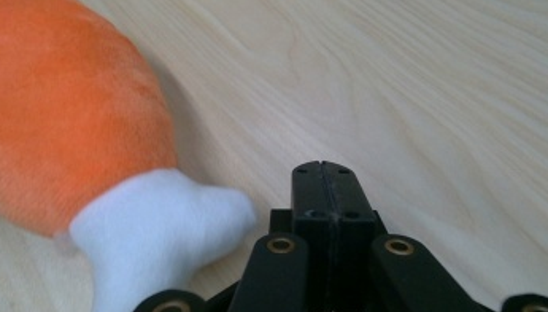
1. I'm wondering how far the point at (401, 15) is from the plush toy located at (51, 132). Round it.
17 centimeters
